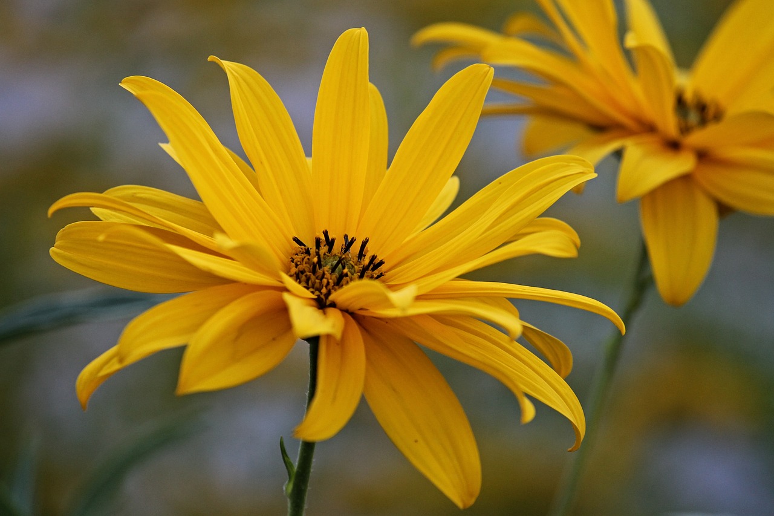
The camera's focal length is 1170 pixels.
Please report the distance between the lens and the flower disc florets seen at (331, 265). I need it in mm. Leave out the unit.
174
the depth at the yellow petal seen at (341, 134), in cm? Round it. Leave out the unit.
17
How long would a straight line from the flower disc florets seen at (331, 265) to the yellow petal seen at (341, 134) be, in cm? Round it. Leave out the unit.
2
